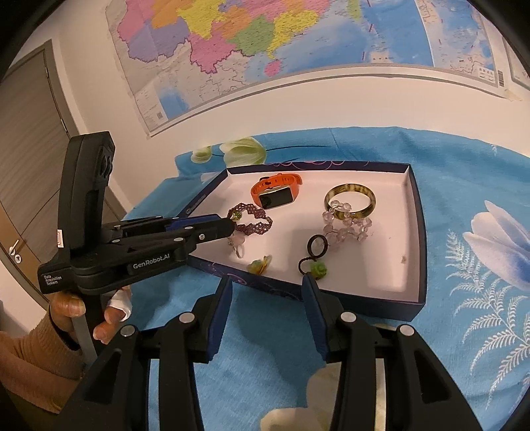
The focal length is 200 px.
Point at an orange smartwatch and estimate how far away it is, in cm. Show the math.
Position in the image: (277, 190)
Opposite edges: (251, 196), (300, 184)
Size in the image = sqrt((300 - 251)^2 + (196 - 184)^2) = 50 px
Physical size ≈ 6.7 cm
Distance from the camera = focal length * physical size / size in the image = 200 * 6.7 / 50 = 26.8 cm
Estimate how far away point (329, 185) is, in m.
0.26
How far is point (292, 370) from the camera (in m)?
0.12
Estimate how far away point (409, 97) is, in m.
0.21
